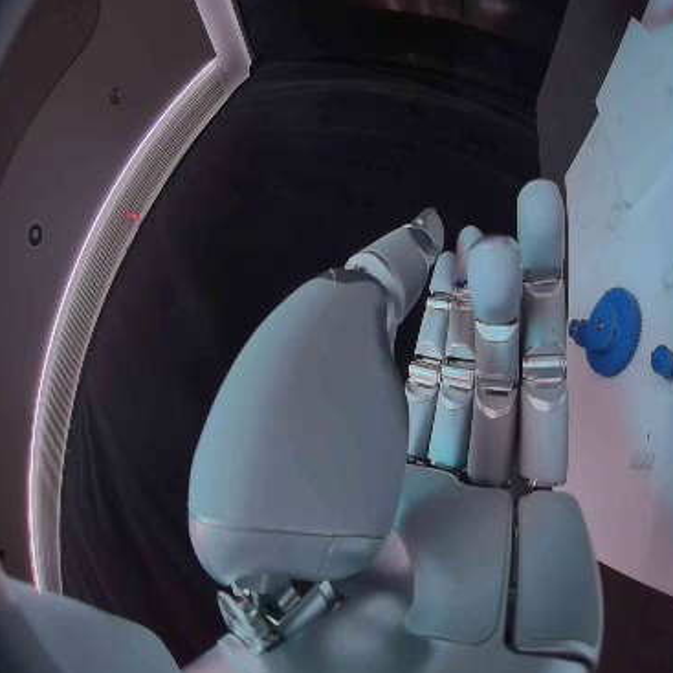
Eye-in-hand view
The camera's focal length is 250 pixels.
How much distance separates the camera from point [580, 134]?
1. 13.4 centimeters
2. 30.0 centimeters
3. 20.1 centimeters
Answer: 3
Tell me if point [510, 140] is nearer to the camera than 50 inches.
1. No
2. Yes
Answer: 2
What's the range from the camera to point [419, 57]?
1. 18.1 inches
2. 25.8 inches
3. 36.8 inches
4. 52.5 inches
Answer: 3
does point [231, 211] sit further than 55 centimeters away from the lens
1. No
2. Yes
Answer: 2
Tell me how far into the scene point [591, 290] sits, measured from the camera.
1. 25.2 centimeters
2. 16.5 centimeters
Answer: 2
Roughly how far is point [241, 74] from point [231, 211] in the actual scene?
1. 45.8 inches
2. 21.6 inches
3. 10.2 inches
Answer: 1
